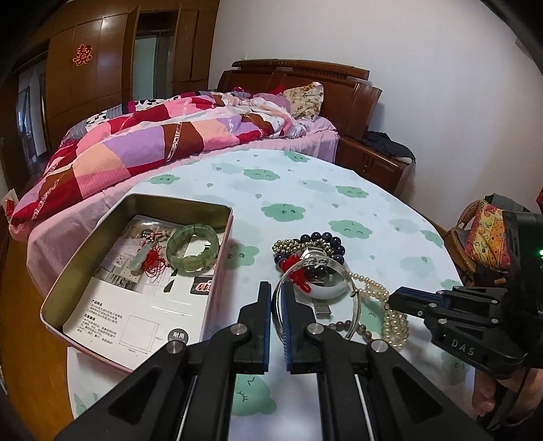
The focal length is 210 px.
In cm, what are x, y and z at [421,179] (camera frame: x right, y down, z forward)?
(121.1, -44.7, 135.8)

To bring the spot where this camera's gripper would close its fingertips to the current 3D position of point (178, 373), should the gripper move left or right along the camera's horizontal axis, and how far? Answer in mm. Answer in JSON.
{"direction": "left", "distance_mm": 32}

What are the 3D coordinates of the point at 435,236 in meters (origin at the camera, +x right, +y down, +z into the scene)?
(0.313, 0.005, 0.314)

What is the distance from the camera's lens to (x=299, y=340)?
75mm

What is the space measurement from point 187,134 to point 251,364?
0.931 metres

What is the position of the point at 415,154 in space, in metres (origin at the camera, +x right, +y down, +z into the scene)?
(1.143, -0.636, 1.310)

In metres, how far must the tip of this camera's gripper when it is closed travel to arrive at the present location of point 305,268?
0.081

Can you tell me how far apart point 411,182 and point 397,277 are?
5.319 ft

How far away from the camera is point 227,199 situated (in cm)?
32.9

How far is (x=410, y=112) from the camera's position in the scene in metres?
1.171

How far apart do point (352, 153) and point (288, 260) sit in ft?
4.693

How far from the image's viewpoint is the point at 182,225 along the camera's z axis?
0.260 metres

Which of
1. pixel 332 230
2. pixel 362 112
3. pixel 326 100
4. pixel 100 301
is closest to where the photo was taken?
pixel 100 301

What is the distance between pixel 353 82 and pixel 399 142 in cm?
61.7

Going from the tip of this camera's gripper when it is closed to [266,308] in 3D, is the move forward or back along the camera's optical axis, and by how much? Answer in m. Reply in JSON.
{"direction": "back", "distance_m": 0.036}

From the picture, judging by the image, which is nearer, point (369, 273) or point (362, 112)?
point (369, 273)

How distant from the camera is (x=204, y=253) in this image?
20.8 centimetres

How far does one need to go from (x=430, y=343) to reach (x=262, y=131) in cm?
116.6

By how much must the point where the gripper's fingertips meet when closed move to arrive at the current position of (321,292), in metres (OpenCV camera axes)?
(0.049, 0.024, 0.071)

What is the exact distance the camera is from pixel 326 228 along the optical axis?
0.997 feet

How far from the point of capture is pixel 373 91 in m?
1.187

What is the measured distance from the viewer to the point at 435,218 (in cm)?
138.6

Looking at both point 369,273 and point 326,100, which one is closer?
point 369,273

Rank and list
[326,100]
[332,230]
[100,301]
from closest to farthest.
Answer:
[100,301] → [332,230] → [326,100]

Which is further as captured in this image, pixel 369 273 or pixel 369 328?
pixel 369 273

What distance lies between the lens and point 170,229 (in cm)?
25.0

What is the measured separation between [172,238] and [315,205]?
0.232 metres
